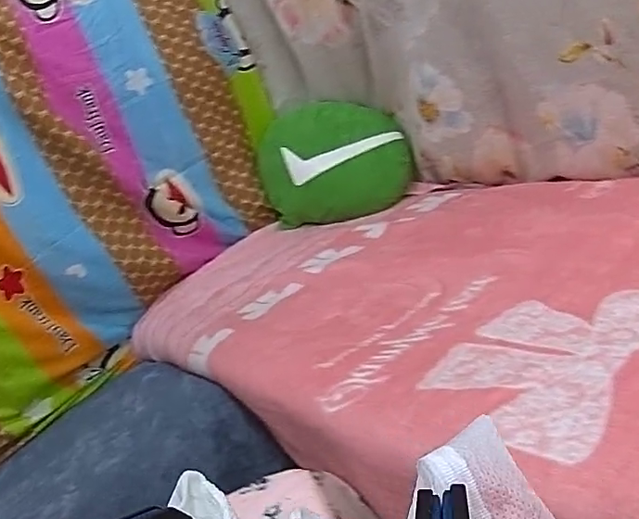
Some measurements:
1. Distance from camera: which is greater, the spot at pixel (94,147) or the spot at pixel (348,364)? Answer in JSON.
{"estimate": "spot at pixel (94,147)"}
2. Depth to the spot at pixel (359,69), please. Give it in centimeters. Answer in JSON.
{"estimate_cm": 128}
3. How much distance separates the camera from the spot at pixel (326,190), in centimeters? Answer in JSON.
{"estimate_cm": 129}
